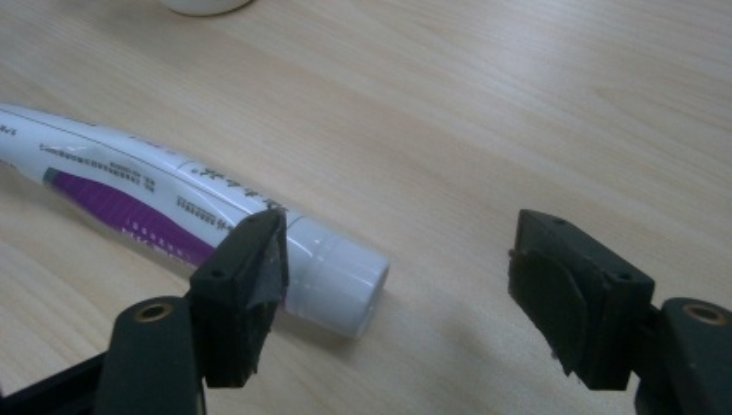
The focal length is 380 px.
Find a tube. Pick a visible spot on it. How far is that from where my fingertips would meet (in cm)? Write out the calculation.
Where the fingertips would meet: at (395, 229), depth ≈ 11.2 cm
Tube: at (161, 197), depth ≈ 12.4 cm
Forward = object depth - fingertip depth = 12.4 - 11.2 = 1.2 cm
Right of the fingertips ≈ -7.6 cm
Down from the fingertips ≈ -1.0 cm
Total distance = √(forward² + right² + down²) = √(1.2² + (-7.6)² + (-1.0)²) = 7.8 cm
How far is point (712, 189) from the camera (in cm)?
15.4
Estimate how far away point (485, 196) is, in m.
0.154
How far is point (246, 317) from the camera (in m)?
0.067
